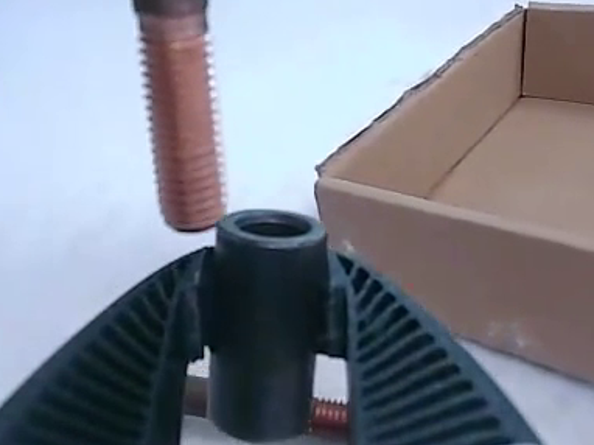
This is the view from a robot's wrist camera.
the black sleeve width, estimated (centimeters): 2.0
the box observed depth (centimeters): 16.9
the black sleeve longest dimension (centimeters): 4.0
